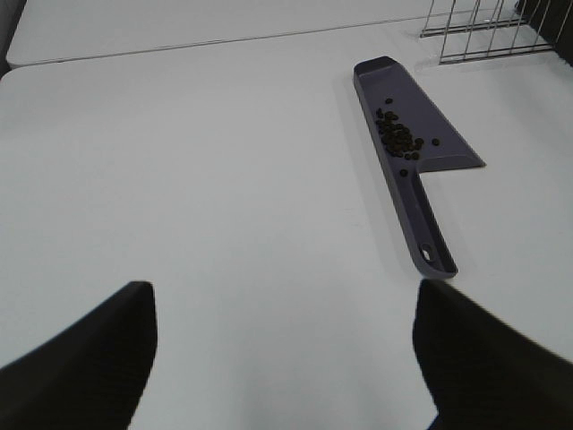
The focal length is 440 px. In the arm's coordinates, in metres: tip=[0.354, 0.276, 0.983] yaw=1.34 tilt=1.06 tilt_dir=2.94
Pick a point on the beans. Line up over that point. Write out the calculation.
Beans: pixel (397, 139)
Going straight down, the gripper lands: below the picture
Offset right in the picture ≈ 0.129 m
Offset up in the picture ≈ 0.340 m
Picture right, in the arm's axes = (cos(yaw), sin(yaw)) = (cos(1.34), sin(1.34)) = (0.229, 0.973)
Picture up, in the arm's axes = (-sin(yaw), cos(yaw)) = (-0.973, 0.229)
Move = offset right × picture right + offset up × picture up = 0.129 × (0.229, 0.973) + 0.340 × (-0.973, 0.229) = (-0.301, 0.203) m
Goal = tip + move = (0.354, 0.276) + (-0.301, 0.203) = (0.053, 0.479) m
Distance to move = √((-0.301)² + 0.203²) = 0.363 m
Lined up before moving (within 0.02 m)? 0.363 ≥ 0.02, so no
